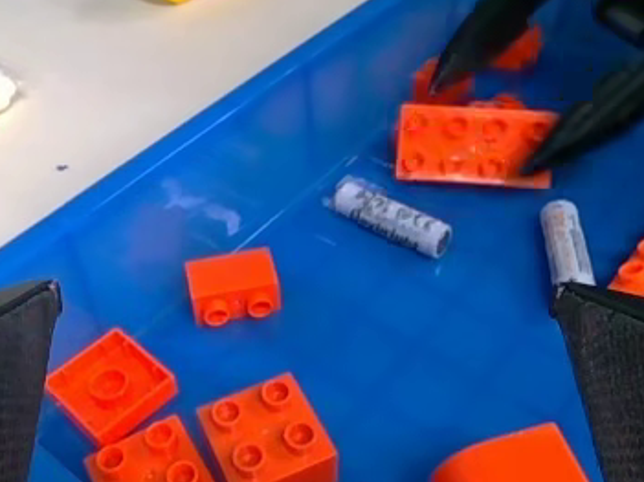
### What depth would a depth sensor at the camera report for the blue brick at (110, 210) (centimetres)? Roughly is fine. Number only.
not in frame

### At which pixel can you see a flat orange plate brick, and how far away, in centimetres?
(472, 145), 30 cm

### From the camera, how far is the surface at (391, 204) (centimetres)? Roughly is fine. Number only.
28

